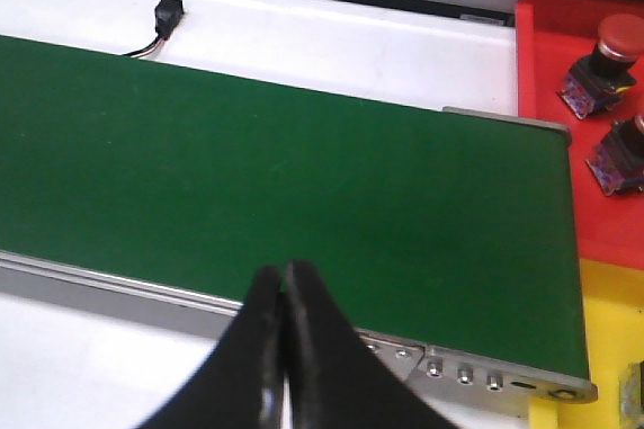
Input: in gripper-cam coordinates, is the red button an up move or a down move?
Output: Up
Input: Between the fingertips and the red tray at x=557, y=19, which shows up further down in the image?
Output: The fingertips
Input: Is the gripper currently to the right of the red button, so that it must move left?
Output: No
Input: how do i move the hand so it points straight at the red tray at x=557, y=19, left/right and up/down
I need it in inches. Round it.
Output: 9 inches right; 1 inch up
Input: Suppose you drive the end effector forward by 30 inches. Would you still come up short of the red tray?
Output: No
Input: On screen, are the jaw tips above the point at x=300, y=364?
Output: Yes
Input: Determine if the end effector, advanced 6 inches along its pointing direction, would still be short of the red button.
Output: Yes
